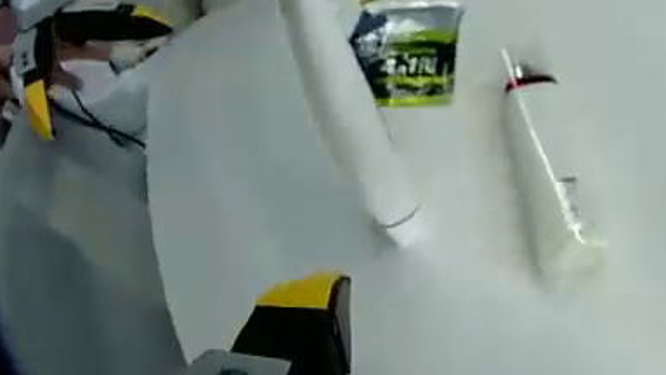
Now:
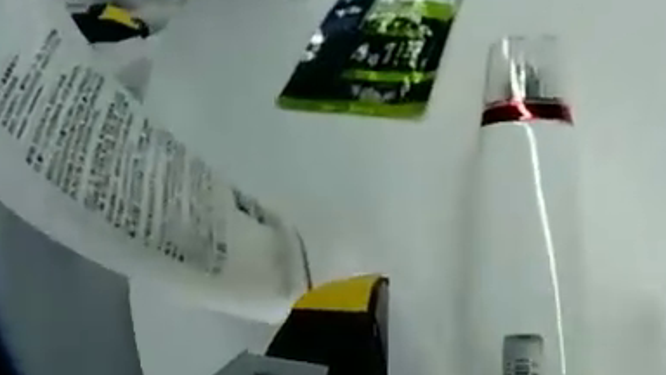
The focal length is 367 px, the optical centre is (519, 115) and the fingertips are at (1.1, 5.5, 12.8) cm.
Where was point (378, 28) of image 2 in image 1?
[398, 49]
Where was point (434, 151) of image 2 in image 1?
[465, 123]
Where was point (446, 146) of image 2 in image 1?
[473, 119]
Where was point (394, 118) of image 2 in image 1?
[429, 106]
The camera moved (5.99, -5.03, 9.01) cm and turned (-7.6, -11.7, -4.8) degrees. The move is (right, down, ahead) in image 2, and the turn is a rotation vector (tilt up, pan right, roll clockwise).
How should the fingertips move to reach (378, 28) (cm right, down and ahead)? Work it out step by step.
Match in image 1: (398, 49)
Lens distortion: small
With the camera's turn undone = (398, 49) rotated by (7.6, 11.7, 4.8) degrees = (482, -6)
Disparity in x = 482 - 378 = 104 px
Pixels from centre = 482 - 519 = -37 px
Depth = (focal length * move right - pixels from centre * move ahead) / disparity = (367 * 5.99 - (-37) * 9.01) / 104 = (2198.33 - (-333.37)) / 104 = 2531.7 / 104 = 24.3 cm
Right of the camera ~ -10.0 cm
Down from the camera ~ -6.2 cm
Offset = (right, down, depth) - fingertips = (-10.0, -6.2, 24.3) - (1.1, 5.5, 12.8) = (-11.1, -11.7, 11.5) cm
Would the fingertips close on that exact spot? no
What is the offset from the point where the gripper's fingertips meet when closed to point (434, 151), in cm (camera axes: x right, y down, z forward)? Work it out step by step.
Match in image 1: (465, 123)
Lens distortion: small
With the camera's turn undone = (465, 123) rotated by (7.6, 11.7, 4.8) degrees = (542, 73)
Disparity in x = 542 - 434 = 108 px
Pixels from centre = 542 - 519 = 23 px
Depth = (focal length * move right - pixels from centre * move ahead) / disparity = (367 * 5.99 - 23 * 9.01) / 108 = (2198.33 - 207.23) / 108 = 1991.1 / 108 = 18.4 cm
Right of the camera ~ -4.4 cm
Down from the camera ~ 1.9 cm
Offset = (right, down, depth) - fingertips = (-4.4, 1.9, 18.4) - (1.1, 5.5, 12.8) = (-5.5, -3.6, 5.6) cm
Would the fingertips close on that exact spot? no
